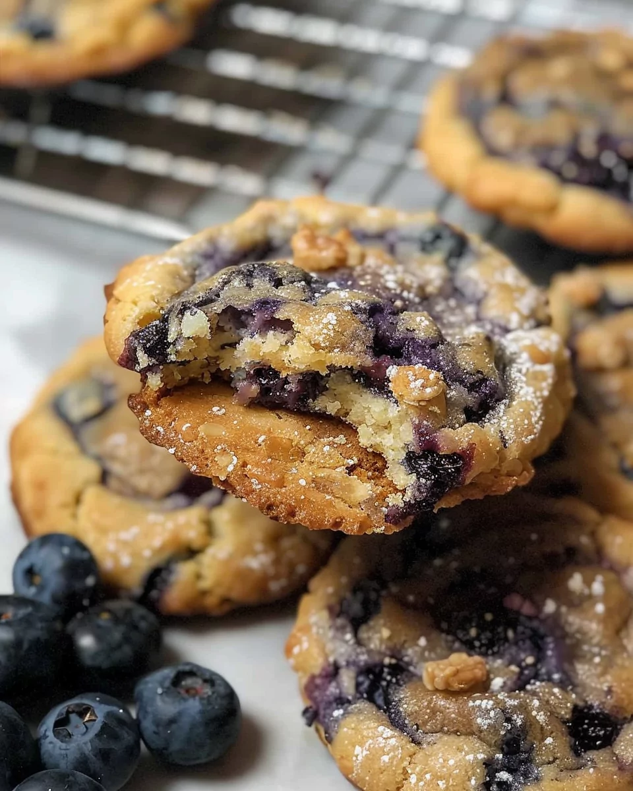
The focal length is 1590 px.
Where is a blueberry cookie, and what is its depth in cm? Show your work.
Position in the image: (340, 362)
Opposite edges: (106, 327), (568, 397)
Size in the image = √((568 - 106)² + (397 - 327)²) = 467 px
Real size ≈ 7.6 cm
Distance from the camera = focal length · real size / size in the image = 1590 · 7.6 / 467 = 25.9 cm
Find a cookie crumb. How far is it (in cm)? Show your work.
Position in the image: (455, 673)
Opposite edges: (422, 677), (487, 669)
Size in the image = √((487 - 422)² + (677 - 669)²) = 65 px
Real size ≈ 1.1 cm
Distance from the camera = focal length · real size / size in the image = 1590 · 1.1 / 65 = 26.9 cm
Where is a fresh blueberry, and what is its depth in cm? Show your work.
Position in the image: (187, 714)
Opposite edges: (136, 685), (235, 740)
Size in the image = √((235 - 136)² + (740 - 685)²) = 113 px
Real size ≈ 1.9 cm
Distance from the camera = focal length · real size / size in the image = 1590 · 1.9 / 113 = 26.7 cm
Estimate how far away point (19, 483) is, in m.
0.311
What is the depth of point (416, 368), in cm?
25.2
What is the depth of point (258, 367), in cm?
25.7
